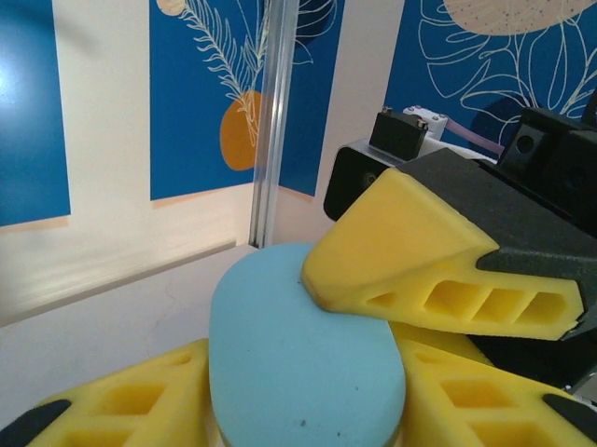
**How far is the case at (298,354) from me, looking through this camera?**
approximately 7.1 cm

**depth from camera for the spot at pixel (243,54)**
approximately 67.9 cm

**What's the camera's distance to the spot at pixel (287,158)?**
approximately 78.8 cm

